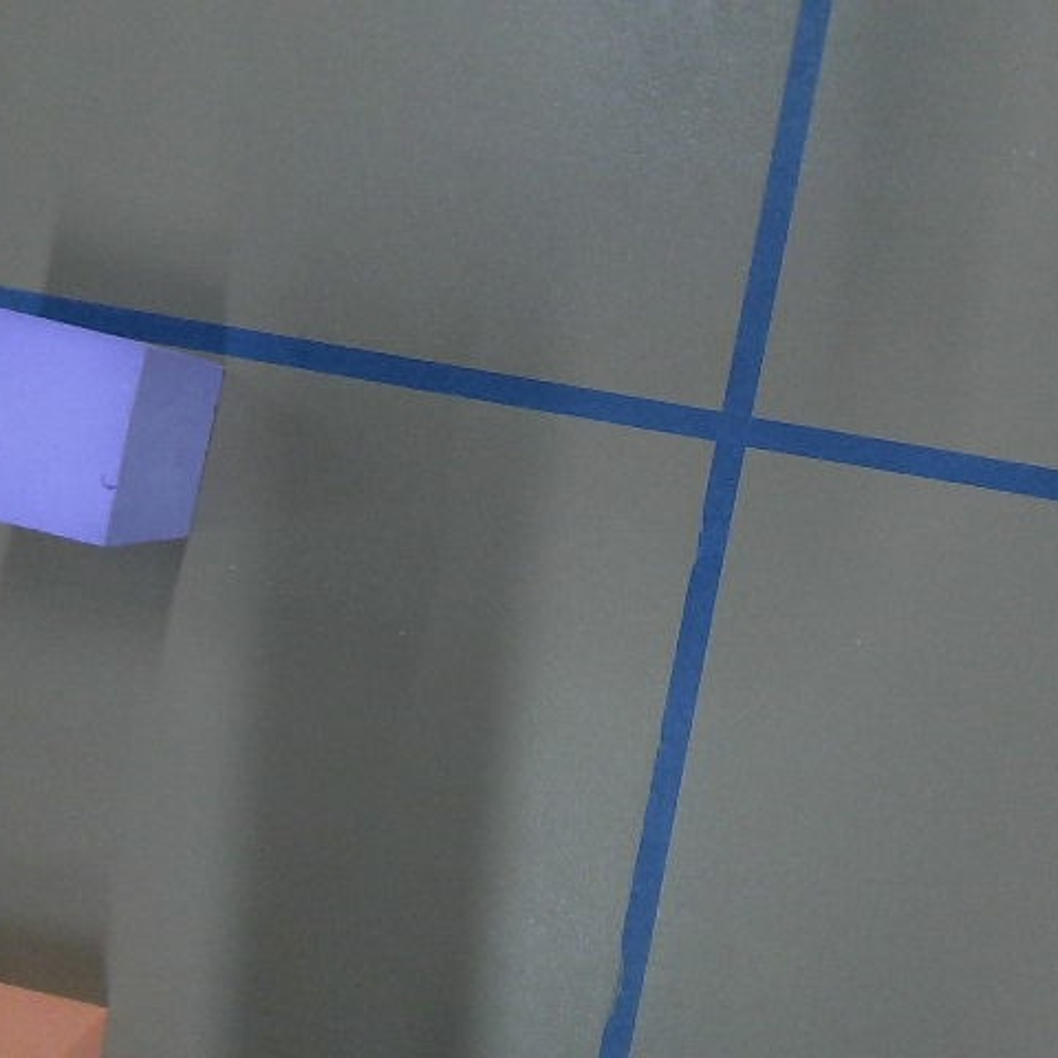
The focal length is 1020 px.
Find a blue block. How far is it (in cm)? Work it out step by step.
Pixel: (67, 430)
Edges: (42, 529), (89, 332)
Apparent size = sqrt((89 - 42)**2 + (529 - 332)**2) = 203 px
Actual size ~ 5.9 cm
Distance from the camera = focal length * actual size / apparent size = 1020 * 5.9 / 203 = 29.6 cm
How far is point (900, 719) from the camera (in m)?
0.340
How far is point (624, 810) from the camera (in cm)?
34.7
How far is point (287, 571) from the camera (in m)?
0.352
